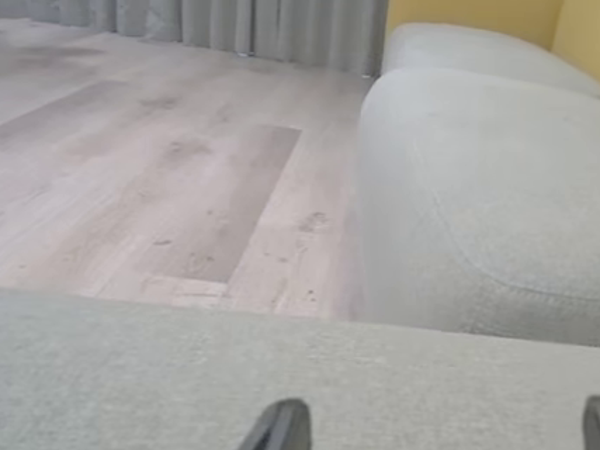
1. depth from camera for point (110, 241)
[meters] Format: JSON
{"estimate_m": 1.373}
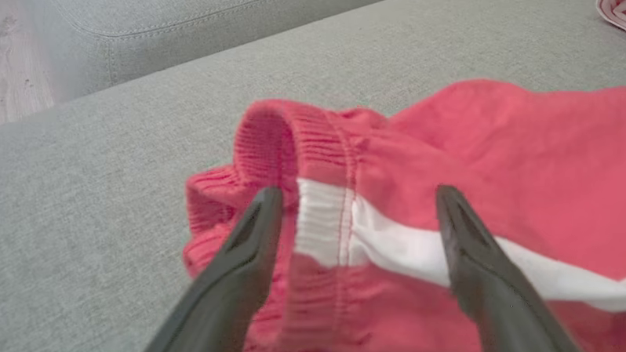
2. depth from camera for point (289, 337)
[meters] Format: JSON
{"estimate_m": 0.104}
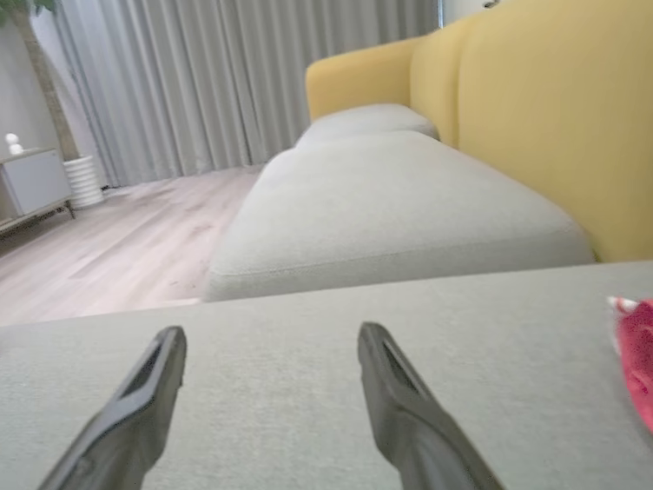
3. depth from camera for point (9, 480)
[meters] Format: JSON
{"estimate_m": 0.218}
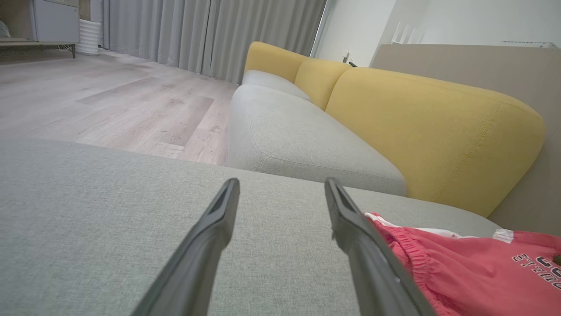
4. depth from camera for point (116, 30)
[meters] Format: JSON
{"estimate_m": 2.800}
